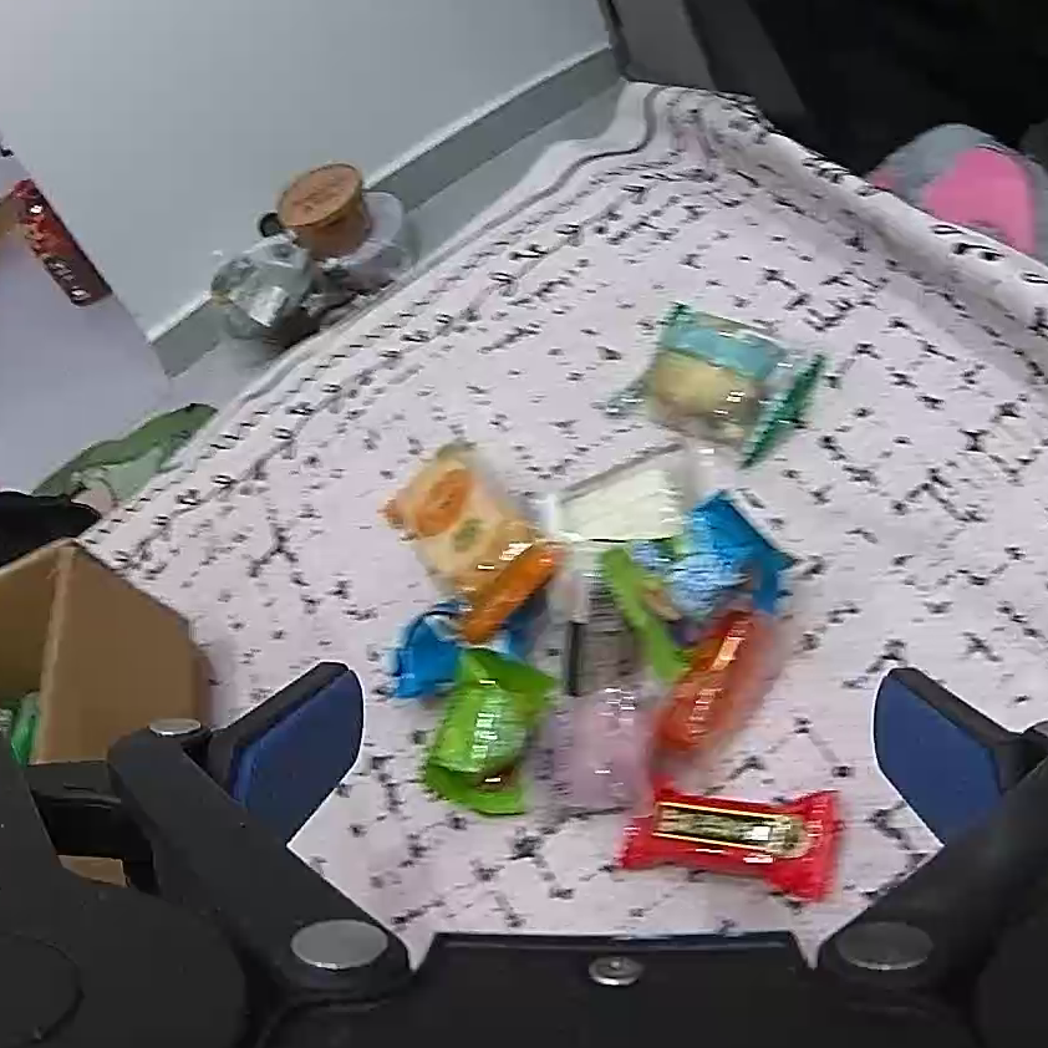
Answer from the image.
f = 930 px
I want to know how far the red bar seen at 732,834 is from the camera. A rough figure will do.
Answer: Around 0.26 metres.
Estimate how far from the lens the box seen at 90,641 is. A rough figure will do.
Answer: The box seen at 90,641 sits about 0.31 metres away.
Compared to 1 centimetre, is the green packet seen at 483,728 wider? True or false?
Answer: true
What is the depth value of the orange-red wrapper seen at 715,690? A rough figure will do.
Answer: The depth is 0.29 metres.
